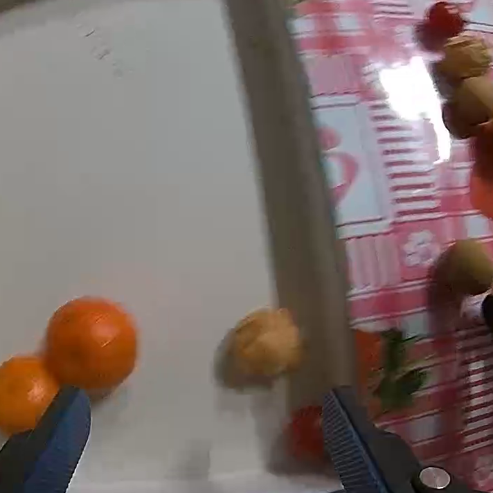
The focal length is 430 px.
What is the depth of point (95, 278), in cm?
19.3
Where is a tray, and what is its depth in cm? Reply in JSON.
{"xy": [91, 168], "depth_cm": 19.6}
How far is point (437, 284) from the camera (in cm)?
18.9
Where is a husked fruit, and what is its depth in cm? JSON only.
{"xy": [264, 345], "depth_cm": 16.8}
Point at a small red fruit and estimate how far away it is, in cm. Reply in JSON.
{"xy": [306, 431], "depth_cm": 17.1}
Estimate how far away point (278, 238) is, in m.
0.191
